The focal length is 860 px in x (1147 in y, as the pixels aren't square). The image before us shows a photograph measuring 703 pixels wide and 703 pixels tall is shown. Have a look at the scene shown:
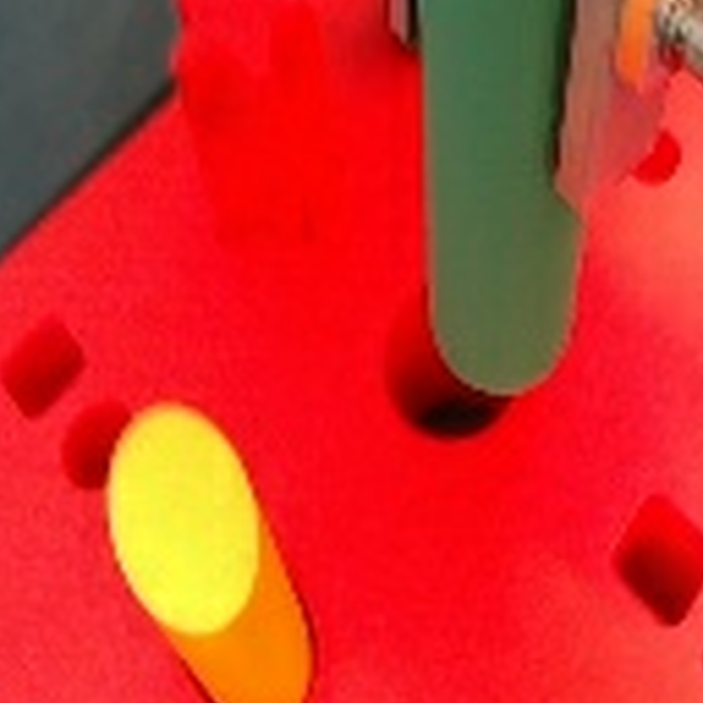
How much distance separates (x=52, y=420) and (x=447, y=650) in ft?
0.354

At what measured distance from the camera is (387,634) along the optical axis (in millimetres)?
194

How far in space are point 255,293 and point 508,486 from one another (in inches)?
3.06

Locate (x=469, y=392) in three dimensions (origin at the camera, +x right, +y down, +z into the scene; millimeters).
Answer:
(36, 9, 257)

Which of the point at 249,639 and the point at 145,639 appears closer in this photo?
the point at 249,639

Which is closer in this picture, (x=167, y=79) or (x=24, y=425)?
(x=24, y=425)

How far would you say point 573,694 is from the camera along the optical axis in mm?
183

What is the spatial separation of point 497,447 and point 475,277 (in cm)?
5.1

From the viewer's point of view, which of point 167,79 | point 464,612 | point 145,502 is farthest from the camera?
point 167,79

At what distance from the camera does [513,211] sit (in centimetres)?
15.2

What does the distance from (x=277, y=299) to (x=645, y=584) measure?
0.365ft

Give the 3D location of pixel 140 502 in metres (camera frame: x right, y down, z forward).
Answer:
(-0.036, 0.019, 0.158)

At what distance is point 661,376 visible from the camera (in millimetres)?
208

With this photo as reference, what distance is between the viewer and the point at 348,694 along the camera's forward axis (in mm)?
190

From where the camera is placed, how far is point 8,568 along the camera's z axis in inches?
8.39

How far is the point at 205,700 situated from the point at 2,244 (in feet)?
0.546

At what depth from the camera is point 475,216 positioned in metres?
0.157

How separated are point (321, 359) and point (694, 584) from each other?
101 mm

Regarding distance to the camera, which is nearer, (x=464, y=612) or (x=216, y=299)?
(x=464, y=612)

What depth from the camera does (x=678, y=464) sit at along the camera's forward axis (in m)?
0.199

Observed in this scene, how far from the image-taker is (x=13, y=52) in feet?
1.001

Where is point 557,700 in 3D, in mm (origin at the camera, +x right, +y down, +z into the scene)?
(44, 55, 183)

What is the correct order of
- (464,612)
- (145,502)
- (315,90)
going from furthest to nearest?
1. (315,90)
2. (464,612)
3. (145,502)
